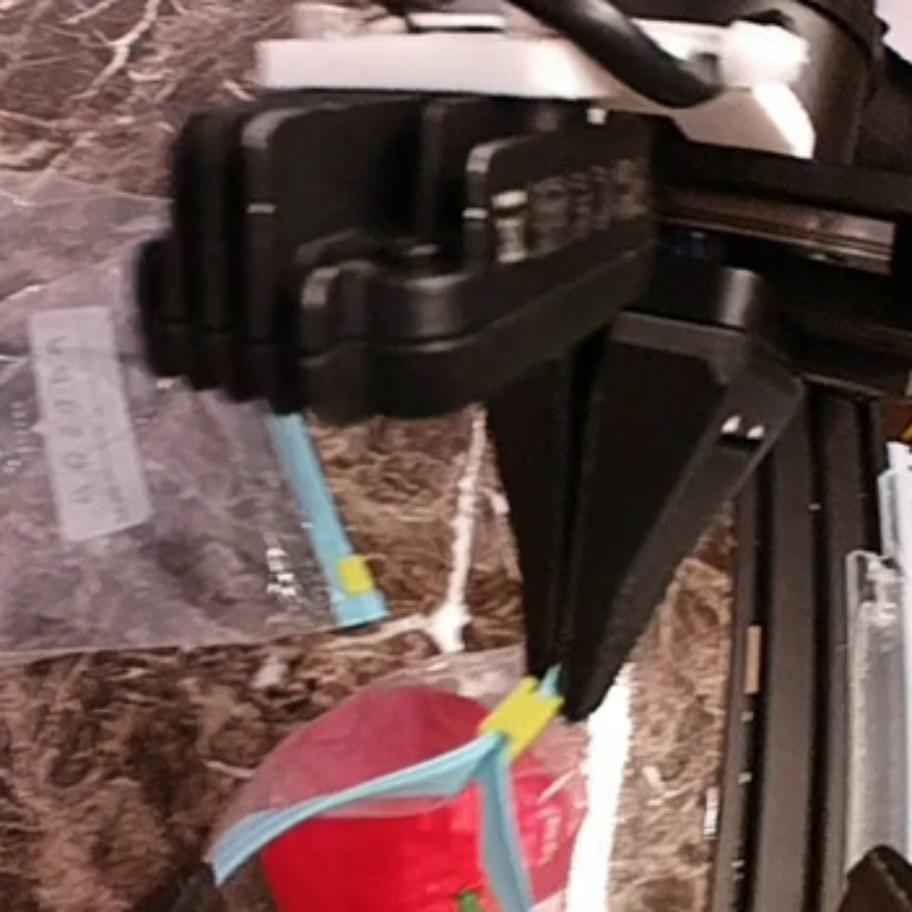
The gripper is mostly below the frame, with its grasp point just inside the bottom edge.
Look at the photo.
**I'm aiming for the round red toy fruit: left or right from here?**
left

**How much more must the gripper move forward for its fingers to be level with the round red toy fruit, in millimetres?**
56 mm

